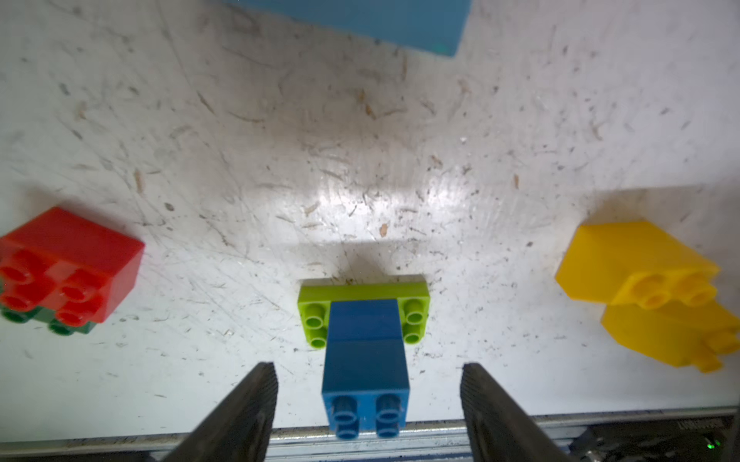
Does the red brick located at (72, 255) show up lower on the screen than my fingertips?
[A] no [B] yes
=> [A] no
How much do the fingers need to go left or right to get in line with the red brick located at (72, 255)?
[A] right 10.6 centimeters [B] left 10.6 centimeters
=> [B] left 10.6 centimeters
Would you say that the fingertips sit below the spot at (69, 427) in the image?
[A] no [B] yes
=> [A] no
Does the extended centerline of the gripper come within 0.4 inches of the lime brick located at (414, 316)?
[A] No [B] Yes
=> [A] No
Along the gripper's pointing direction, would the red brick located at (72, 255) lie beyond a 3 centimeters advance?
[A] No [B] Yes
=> [A] No
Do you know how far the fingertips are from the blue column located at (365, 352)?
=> 0.8 centimeters
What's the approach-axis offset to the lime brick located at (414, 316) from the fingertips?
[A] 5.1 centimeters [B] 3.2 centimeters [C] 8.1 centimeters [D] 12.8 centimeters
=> [B] 3.2 centimeters
